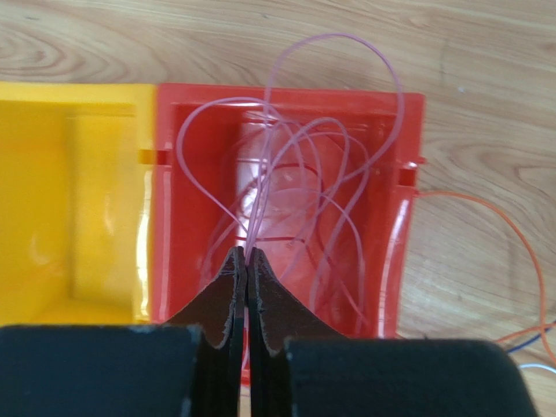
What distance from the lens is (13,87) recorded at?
0.607ft

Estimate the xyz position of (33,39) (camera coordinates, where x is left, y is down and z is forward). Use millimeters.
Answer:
(180, -125, 263)

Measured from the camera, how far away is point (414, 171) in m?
0.163

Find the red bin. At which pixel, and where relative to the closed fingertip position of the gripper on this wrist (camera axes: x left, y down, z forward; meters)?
[222, 90], offset (0.013, -0.074, 0.021)

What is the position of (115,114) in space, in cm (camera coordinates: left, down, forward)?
(11.5, -6.6, 25.6)

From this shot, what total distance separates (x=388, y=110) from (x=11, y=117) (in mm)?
213

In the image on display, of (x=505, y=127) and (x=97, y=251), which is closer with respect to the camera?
(x=505, y=127)

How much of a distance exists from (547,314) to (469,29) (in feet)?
0.577

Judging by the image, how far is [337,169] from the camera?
240 millimetres

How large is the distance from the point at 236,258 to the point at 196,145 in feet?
0.297

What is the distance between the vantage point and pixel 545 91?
8.76 inches

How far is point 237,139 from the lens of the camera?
247 millimetres

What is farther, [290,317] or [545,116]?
[545,116]

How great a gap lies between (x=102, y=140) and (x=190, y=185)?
0.109 meters

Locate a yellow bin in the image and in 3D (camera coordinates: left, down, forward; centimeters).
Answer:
(47, 88), at (11.8, -6.1, 18.2)

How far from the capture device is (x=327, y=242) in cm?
24.8

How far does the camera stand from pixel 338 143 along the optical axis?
0.779 feet

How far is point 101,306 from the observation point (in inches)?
11.01

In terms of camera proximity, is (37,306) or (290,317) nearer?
(290,317)

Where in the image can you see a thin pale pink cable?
[328, 36]
